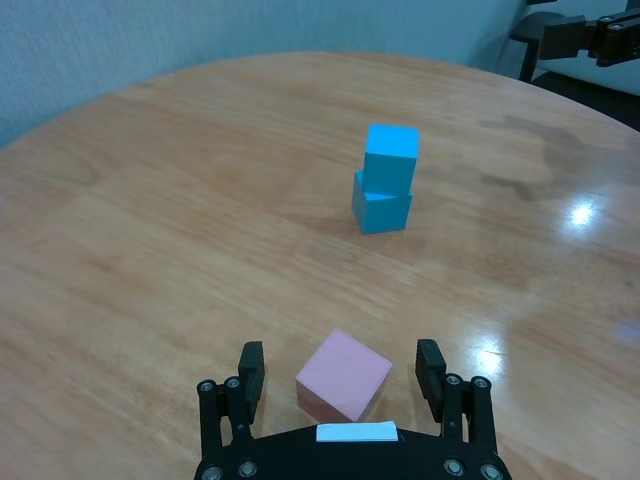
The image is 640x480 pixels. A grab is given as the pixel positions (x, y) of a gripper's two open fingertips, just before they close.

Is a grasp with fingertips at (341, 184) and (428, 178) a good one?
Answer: Yes

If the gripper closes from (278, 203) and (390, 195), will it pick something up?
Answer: No

